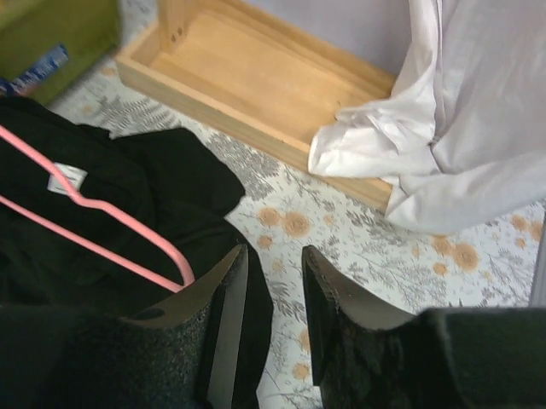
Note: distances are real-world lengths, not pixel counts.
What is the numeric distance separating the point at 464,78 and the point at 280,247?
344mm

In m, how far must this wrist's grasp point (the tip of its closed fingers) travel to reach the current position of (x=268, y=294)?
0.268

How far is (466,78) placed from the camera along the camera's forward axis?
0.451 meters

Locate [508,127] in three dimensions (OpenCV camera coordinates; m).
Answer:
(0.261, -0.091, 0.371)

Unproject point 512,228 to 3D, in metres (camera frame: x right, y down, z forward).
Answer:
(0.409, 0.035, 0.572)

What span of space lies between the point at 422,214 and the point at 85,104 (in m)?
0.507

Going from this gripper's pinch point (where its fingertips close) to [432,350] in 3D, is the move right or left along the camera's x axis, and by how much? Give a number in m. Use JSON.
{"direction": "right", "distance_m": 0.016}

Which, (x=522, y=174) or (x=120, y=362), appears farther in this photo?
(x=522, y=174)

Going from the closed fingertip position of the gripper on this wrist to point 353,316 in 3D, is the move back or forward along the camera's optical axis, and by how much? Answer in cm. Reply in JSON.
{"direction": "back", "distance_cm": 8.0}

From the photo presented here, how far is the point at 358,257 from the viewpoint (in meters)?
0.493

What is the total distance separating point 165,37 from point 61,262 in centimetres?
38.7

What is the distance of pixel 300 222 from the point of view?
0.496 metres

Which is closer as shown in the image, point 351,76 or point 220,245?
point 220,245

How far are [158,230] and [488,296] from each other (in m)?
0.495

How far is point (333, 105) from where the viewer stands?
0.594m

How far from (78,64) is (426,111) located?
50.5 cm

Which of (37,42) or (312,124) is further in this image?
(312,124)

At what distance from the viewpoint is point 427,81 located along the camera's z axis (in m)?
0.442

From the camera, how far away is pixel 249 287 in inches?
15.48

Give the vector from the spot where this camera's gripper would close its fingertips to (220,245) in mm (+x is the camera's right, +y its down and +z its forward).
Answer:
(-70, 29, 277)

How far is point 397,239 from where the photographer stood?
0.517 m

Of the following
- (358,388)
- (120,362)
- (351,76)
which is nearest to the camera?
(120,362)

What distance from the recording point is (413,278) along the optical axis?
0.497 meters

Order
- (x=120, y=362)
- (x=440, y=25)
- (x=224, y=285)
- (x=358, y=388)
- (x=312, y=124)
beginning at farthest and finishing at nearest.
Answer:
(x=312, y=124) → (x=440, y=25) → (x=224, y=285) → (x=358, y=388) → (x=120, y=362)

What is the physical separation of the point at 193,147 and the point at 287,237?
0.630ft

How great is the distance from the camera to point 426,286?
0.496 meters

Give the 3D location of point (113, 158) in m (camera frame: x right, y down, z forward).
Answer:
(-0.200, -0.062, 0.409)
